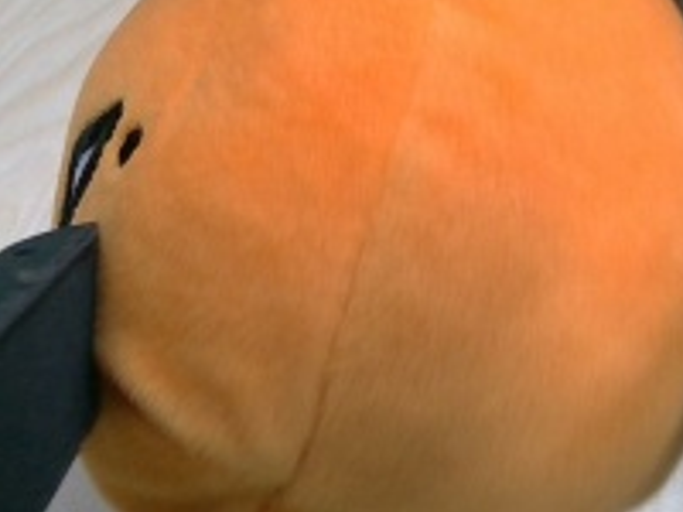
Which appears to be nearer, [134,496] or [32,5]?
[134,496]

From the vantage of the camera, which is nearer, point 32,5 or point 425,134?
point 425,134

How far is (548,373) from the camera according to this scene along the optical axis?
8.7 cm

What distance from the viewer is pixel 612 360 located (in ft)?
0.29

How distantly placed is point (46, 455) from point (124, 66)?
4.5 centimetres

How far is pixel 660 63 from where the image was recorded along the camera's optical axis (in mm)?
84

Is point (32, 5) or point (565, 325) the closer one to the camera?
point (565, 325)

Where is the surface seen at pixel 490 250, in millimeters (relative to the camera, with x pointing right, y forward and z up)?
(17, 83, 1)

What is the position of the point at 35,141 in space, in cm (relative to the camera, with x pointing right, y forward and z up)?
(-9.3, 22.4, 3.5)

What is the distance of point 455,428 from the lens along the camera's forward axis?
0.07m

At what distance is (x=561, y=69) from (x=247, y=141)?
0.04m

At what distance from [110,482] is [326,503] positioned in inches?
1.11

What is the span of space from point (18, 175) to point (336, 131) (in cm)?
16.9

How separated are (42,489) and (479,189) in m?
0.06

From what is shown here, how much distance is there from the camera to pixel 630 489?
0.09 m

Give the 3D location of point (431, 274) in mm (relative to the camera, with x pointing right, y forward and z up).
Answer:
(9, 76, -2)

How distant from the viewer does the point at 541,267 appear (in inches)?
3.41

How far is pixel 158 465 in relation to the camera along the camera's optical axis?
0.273 ft

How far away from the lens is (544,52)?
8.6 cm

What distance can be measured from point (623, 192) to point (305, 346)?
0.123ft

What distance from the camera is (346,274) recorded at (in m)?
0.07
